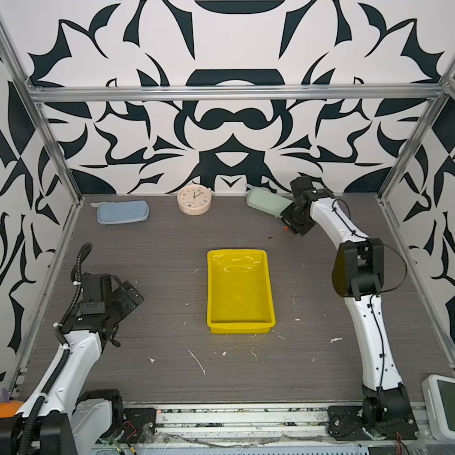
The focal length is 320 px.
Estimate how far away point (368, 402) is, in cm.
67.8
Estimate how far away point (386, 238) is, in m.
1.15
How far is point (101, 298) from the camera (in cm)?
68.1
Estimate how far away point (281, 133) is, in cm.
108.5
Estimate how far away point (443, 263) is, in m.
0.97
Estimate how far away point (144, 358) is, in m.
0.86
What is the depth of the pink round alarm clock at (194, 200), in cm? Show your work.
Endpoints: (177, 200), (211, 200)
True span ≈ 12.5 cm
Span in the image = 211 - 177 = 34 px
Depth = focal length * true span / span in the image = 320 * 12.5 / 34 = 117.6 cm
